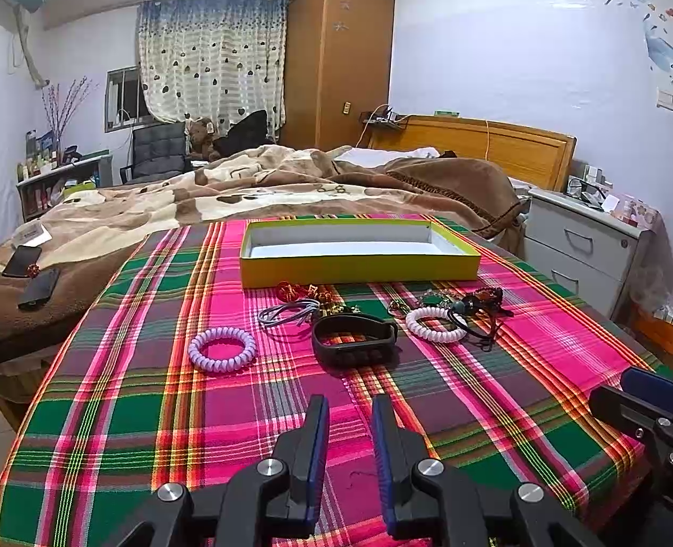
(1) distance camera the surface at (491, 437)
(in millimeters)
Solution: 167 mm
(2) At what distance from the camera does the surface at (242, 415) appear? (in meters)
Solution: 0.182 m
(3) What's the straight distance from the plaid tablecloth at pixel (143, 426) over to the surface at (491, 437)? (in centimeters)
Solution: 21.9 cm
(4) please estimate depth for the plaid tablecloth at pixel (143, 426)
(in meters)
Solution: 0.164 m
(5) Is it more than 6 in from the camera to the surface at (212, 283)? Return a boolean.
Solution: true
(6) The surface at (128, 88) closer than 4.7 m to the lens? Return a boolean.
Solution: true
